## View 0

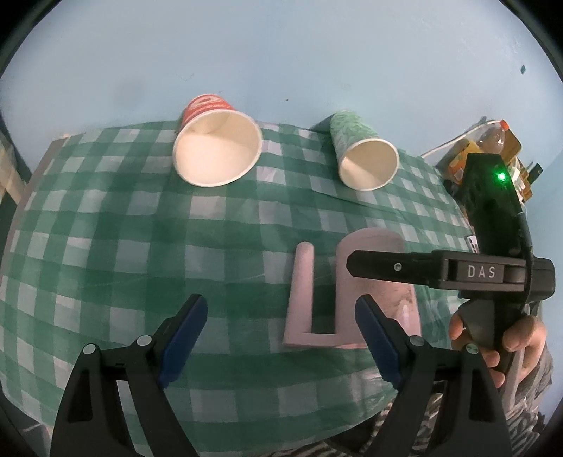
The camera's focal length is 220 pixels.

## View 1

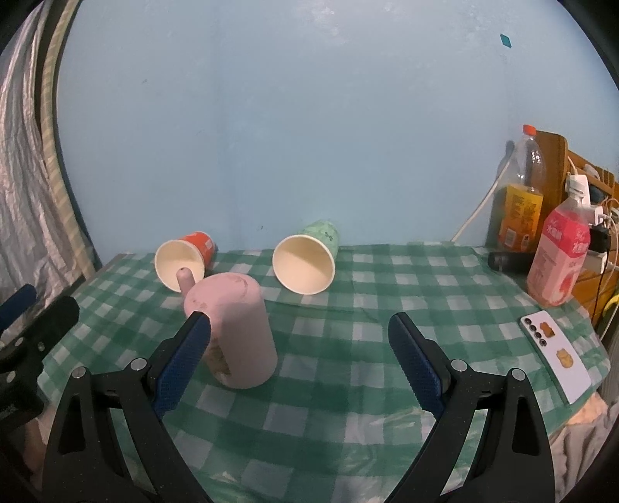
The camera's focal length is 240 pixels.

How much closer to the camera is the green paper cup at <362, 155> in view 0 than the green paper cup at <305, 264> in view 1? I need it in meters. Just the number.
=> 0.077
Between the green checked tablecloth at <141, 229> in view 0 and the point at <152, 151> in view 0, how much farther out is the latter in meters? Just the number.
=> 0.048
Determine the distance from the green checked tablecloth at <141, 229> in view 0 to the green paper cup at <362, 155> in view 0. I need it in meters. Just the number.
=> 0.308
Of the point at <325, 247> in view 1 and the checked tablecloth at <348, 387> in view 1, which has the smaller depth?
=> checked tablecloth at <348, 387> in view 1
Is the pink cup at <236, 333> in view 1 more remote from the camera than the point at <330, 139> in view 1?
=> no
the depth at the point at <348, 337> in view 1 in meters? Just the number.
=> 0.252
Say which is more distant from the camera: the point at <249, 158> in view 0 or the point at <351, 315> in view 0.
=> point at <249, 158> in view 0
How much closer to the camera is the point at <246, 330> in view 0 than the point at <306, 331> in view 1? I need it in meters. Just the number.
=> 0.107
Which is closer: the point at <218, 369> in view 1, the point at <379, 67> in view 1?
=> point at <218, 369> in view 1
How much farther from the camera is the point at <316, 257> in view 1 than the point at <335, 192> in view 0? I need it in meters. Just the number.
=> 0.097
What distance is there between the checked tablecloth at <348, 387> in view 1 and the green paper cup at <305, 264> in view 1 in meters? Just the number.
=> 0.212
